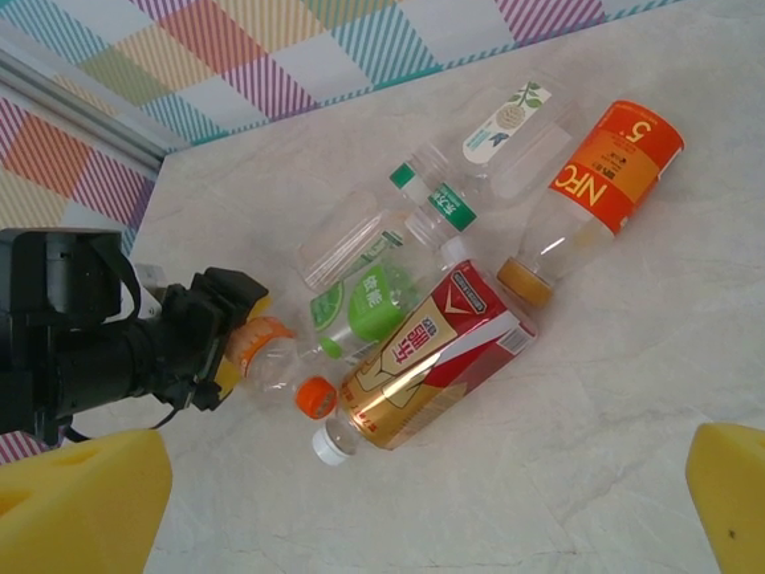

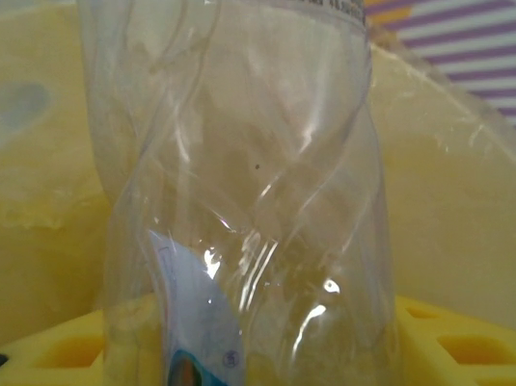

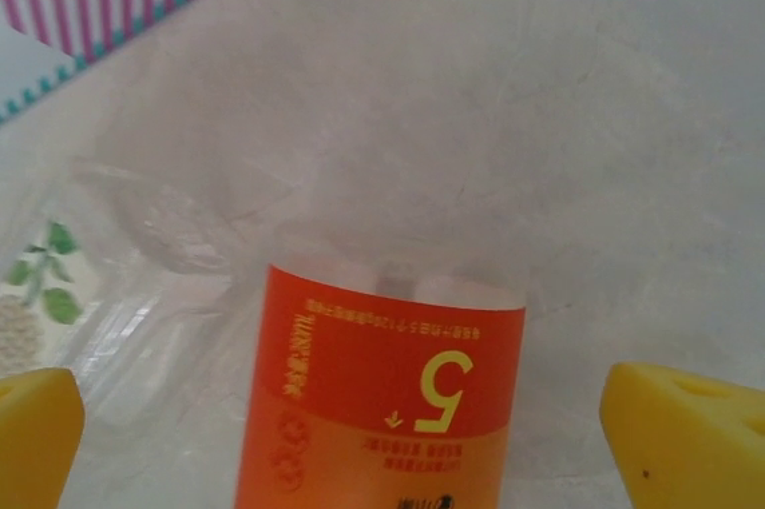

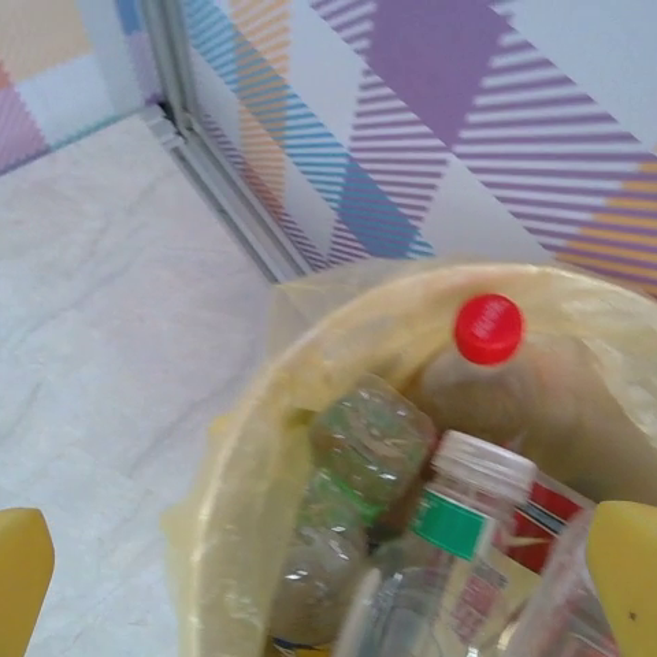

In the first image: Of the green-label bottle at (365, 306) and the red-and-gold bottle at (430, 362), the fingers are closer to the red-and-gold bottle.
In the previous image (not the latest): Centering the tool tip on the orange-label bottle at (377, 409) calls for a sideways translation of 0.7 centimeters to the right.
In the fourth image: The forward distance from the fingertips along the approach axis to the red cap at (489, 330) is 14.0 centimeters.
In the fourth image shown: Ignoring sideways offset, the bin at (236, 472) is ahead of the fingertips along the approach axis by 9.3 centimeters.
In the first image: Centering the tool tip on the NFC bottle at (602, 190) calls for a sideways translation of 11.7 centimeters to the right.
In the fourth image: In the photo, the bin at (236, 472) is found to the left of the gripper.
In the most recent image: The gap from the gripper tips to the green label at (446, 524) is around 14.2 centimeters.
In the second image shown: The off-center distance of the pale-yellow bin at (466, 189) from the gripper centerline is 8.2 centimeters to the right.
